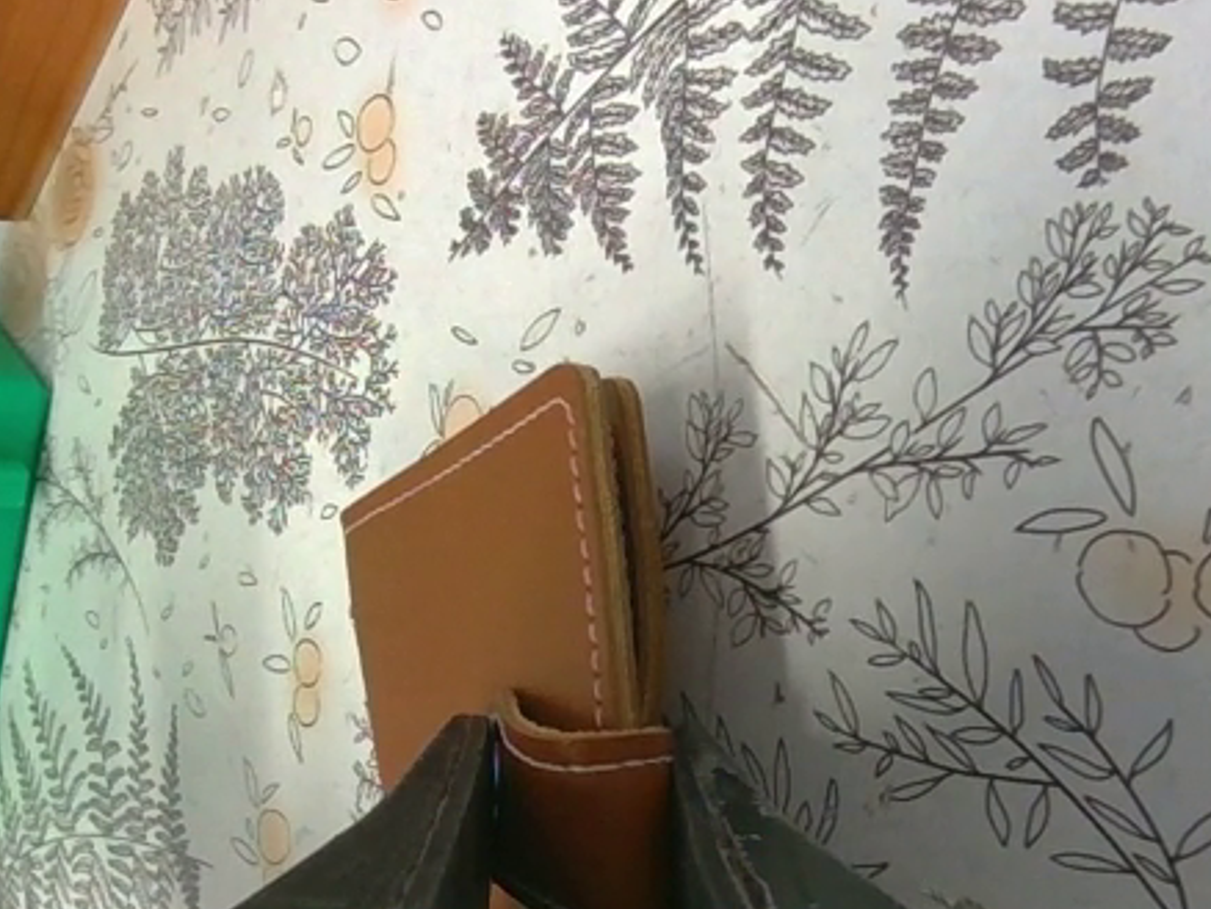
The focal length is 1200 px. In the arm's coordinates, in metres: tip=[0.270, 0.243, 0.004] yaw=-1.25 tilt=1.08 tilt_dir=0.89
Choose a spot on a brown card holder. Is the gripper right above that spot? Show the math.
Brown card holder: pixel (507, 589)
Spot straight below the gripper: (652, 740)
Gap right in the image ≈ -0.003 m
Gap up in the image ≈ 0.021 m
Image right, in the arm's axes = (cos(yaw), sin(yaw)) = (cos(-1.25), sin(-1.25)) = (0.315, -0.949)
Image up, in the arm's axes = (-sin(yaw), cos(yaw)) = (0.949, 0.315)
Move = gap right × image right + gap up × image up = -0.003 × (0.315, -0.949) + 0.021 × (0.949, 0.315) = (0.019, 0.009) m
Target = tip + move = (0.270, 0.243) + (0.019, 0.009) = (0.289, 0.252) m
Length of the move = √(0.019² + 0.009²) = 0.021 m
Lined up (within 0.02 m)? 0.021 ≥ 0.02, so no
